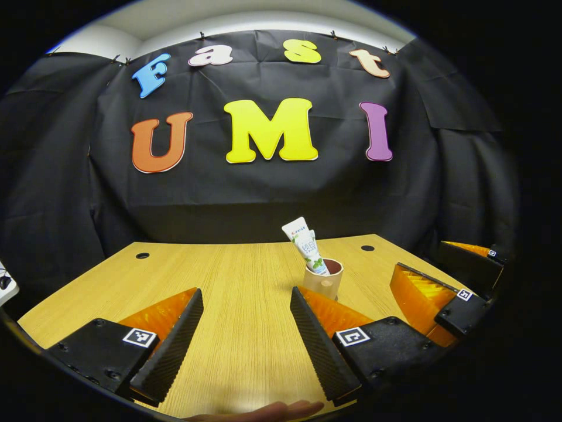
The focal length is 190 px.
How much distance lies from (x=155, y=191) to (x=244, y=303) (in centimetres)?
49.8

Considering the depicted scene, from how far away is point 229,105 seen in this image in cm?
49.6

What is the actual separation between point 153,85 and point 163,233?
0.68 meters

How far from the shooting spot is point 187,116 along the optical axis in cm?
50.6

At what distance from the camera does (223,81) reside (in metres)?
0.49

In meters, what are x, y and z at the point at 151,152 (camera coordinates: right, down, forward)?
(-0.437, -0.238, 0.507)

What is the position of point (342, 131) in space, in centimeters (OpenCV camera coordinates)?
(19.5, -27.0, 50.4)

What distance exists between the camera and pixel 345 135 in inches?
20.04

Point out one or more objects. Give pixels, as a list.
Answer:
- cup [324, 280]

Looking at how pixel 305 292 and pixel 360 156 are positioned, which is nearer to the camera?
pixel 305 292

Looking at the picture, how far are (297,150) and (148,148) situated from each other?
1.667 feet

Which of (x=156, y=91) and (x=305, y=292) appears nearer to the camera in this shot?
(x=305, y=292)

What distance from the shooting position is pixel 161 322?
72 mm

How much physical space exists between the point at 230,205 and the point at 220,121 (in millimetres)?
320

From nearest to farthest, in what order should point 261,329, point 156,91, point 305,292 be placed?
point 305,292 < point 261,329 < point 156,91

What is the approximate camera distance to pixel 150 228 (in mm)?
556

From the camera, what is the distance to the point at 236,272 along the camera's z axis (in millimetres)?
433

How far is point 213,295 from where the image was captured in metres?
0.34
